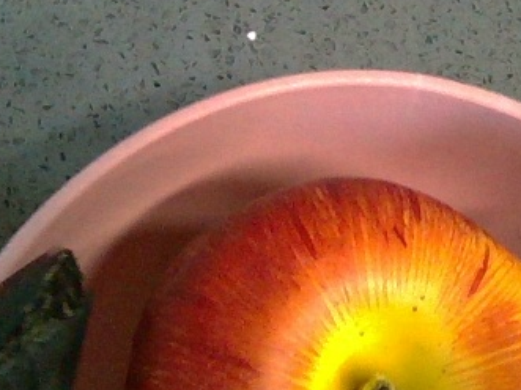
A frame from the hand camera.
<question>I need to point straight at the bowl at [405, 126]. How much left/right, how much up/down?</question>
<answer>1.5 cm to the right, 1.1 cm up.</answer>
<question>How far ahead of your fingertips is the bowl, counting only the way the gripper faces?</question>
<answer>2.3 cm.</answer>
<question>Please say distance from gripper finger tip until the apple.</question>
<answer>1.9 cm.</answer>
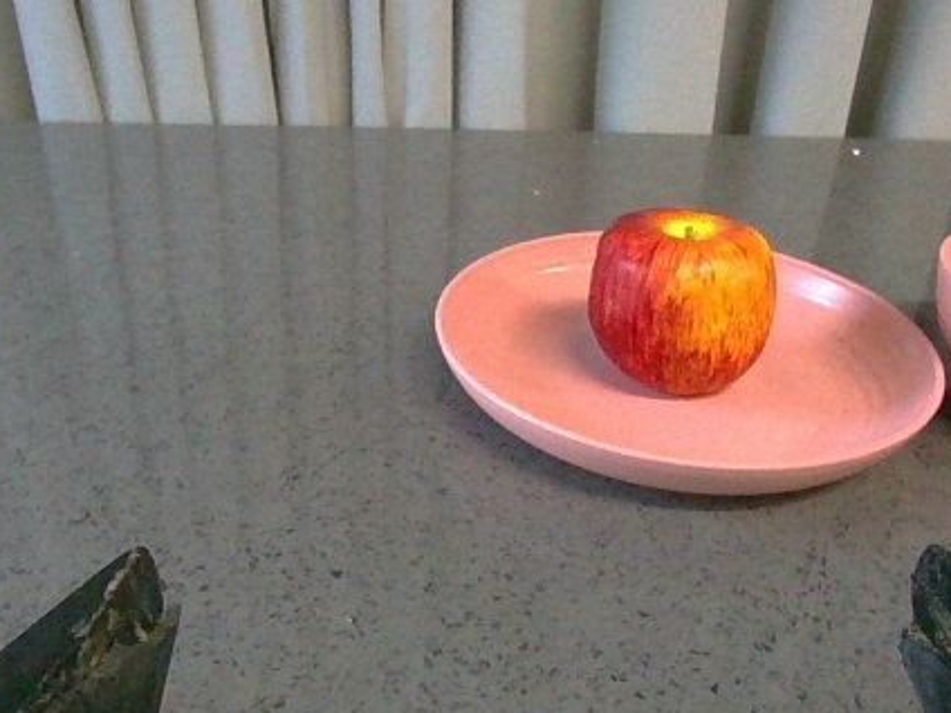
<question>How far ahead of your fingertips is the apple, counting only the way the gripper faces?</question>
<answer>21.0 cm.</answer>
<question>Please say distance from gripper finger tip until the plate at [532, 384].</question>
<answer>25.5 cm.</answer>
